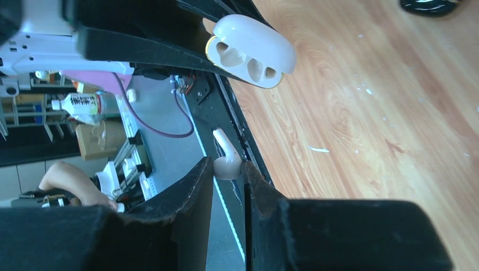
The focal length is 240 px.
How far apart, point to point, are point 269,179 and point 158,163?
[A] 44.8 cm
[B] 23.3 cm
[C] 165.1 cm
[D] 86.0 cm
[A] 44.8 cm
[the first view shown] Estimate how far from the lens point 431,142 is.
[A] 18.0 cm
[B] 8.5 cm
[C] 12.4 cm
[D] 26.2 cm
[D] 26.2 cm
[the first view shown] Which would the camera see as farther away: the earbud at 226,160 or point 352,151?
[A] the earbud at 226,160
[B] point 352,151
[B] point 352,151
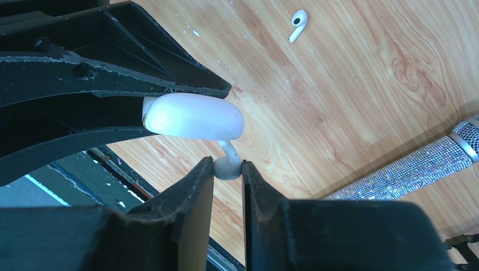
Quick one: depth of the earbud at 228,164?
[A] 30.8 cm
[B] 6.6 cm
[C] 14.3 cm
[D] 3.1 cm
[C] 14.3 cm
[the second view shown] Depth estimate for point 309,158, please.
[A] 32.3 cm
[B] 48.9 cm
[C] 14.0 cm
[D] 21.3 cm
[A] 32.3 cm
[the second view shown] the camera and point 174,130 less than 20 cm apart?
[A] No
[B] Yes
[B] Yes
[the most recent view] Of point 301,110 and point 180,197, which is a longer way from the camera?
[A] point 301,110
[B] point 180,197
[A] point 301,110
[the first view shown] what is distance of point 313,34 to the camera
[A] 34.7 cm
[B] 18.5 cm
[A] 34.7 cm
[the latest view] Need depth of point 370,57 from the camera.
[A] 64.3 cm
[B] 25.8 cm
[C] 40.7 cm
[B] 25.8 cm
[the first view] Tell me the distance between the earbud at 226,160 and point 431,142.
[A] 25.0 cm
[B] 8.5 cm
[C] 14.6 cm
[A] 25.0 cm
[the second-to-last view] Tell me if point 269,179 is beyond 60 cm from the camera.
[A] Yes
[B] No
[B] No
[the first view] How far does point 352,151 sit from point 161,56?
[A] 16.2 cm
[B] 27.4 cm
[B] 27.4 cm
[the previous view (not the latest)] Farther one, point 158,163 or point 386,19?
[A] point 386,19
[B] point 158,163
[B] point 158,163
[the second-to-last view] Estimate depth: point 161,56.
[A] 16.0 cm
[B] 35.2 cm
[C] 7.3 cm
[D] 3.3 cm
[A] 16.0 cm
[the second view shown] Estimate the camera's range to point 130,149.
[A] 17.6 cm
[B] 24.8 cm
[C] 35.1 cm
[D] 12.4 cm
[C] 35.1 cm
